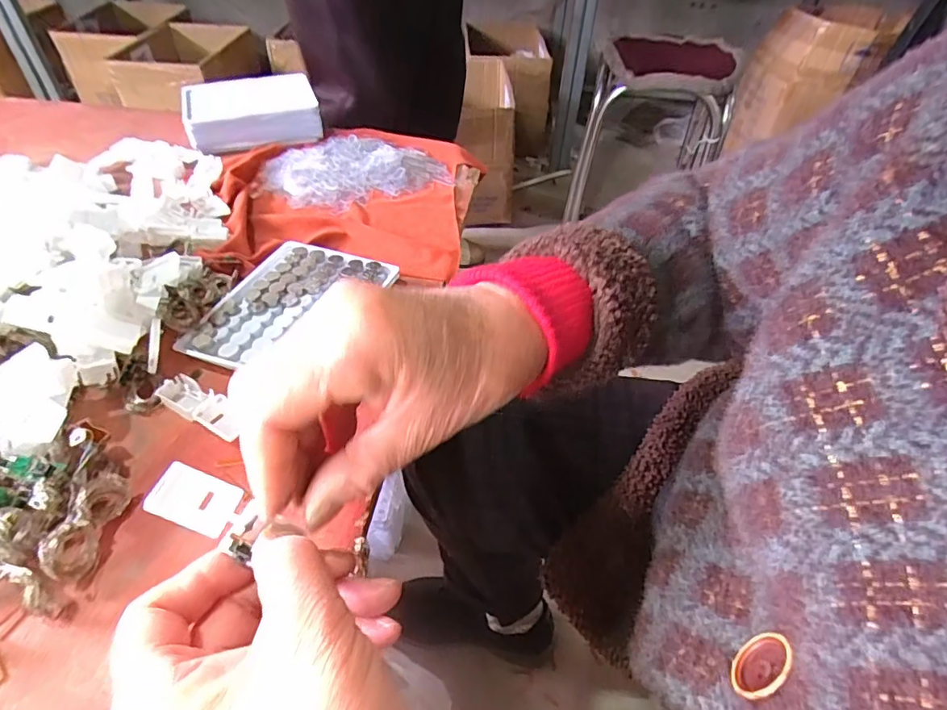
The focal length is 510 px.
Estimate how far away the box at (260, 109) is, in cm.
56.0
